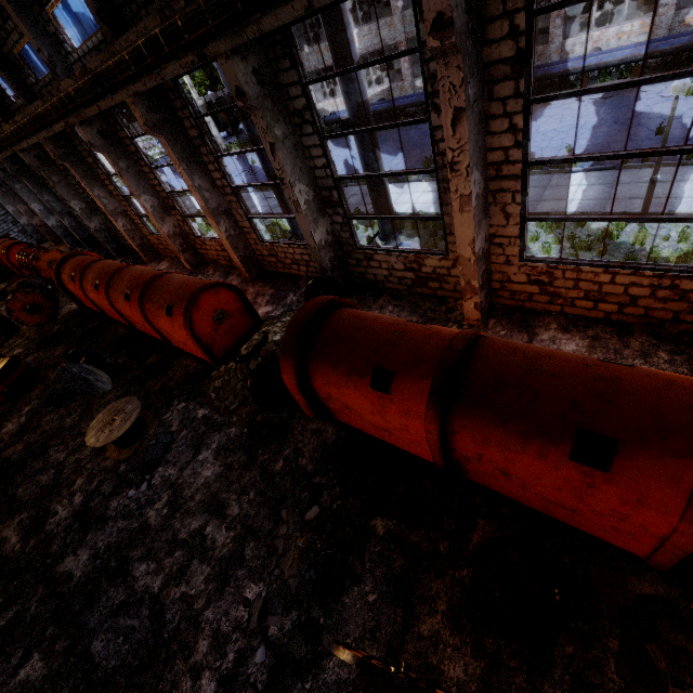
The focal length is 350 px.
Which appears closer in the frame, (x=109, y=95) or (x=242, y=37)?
(x=242, y=37)

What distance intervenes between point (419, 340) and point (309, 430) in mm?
3647

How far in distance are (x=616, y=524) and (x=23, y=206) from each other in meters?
39.5

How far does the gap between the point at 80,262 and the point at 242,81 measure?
13.2 meters

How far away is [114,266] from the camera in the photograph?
13.8 m

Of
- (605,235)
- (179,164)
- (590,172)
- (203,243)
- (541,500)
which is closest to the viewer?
(541,500)

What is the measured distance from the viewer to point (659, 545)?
163 inches

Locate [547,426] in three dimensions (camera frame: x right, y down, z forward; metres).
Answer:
(2.56, 1.01, 4.42)

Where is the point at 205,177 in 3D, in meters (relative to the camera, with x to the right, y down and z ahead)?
(-4.65, -5.57, 11.39)

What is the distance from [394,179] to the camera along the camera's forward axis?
1742 centimetres

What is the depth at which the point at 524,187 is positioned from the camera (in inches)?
256

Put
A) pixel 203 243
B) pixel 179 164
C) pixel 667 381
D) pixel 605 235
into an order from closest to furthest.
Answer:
pixel 667 381 < pixel 605 235 < pixel 179 164 < pixel 203 243

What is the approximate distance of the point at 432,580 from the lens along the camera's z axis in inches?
209

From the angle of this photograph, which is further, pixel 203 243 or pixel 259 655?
pixel 203 243

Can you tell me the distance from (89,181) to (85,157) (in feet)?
3.27

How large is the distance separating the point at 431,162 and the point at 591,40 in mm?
10807

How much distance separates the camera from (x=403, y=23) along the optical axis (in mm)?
21828

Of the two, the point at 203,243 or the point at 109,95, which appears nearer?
the point at 109,95

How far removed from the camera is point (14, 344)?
1720cm

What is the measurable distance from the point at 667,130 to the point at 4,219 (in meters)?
43.7

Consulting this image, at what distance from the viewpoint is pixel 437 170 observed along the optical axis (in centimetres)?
718

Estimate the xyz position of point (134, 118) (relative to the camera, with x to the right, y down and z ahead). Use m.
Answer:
(-45.67, -49.17, 74.75)

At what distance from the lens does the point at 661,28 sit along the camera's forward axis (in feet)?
53.8
